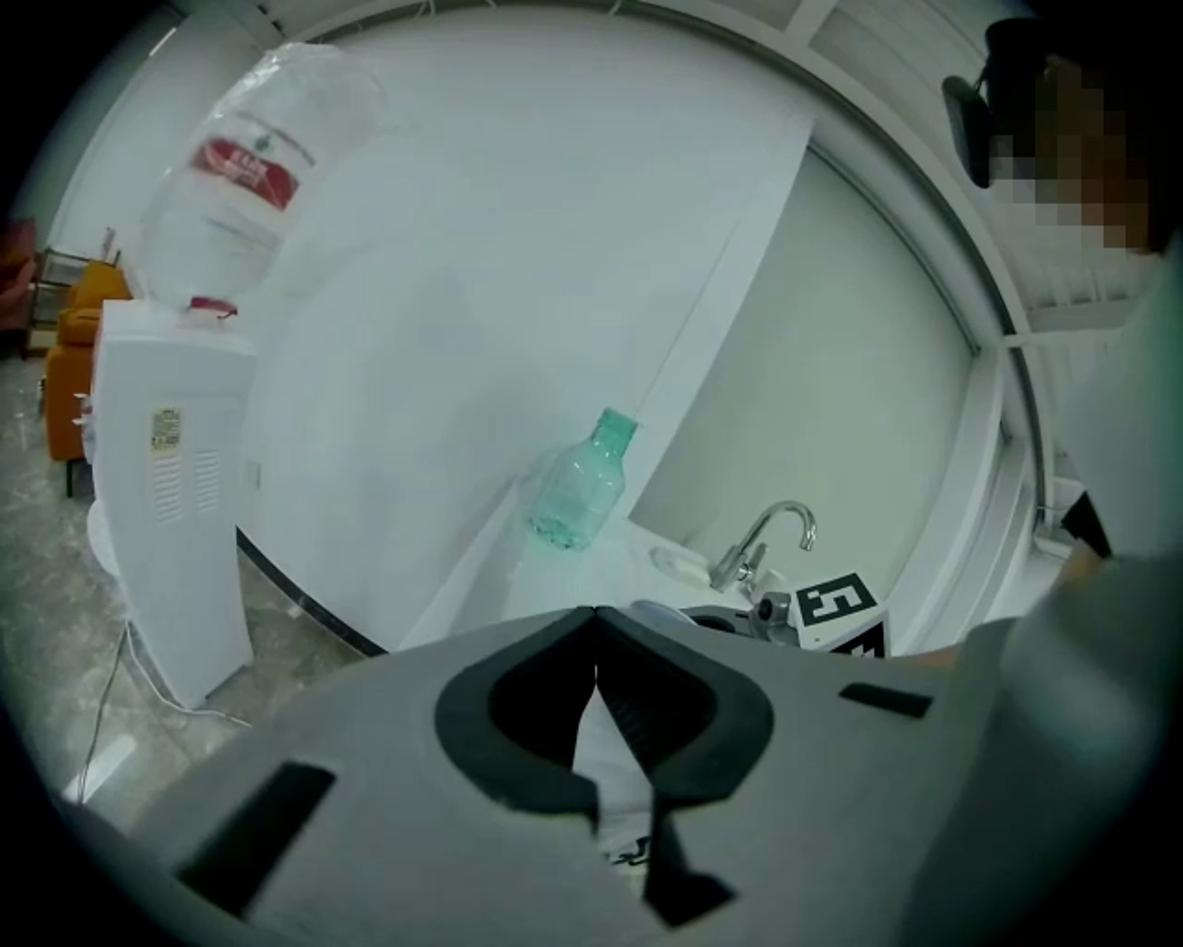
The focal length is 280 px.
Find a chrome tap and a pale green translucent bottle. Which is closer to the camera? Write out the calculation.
Chrome tap: at (732, 566), depth ~ 56.8 cm
Pale green translucent bottle: at (581, 491), depth ~ 43.9 cm
Comparison: 43.9 < 56.8
Closer to the camera: pale green translucent bottle
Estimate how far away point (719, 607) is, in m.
0.23
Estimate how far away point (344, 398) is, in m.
0.54
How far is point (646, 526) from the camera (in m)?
0.76
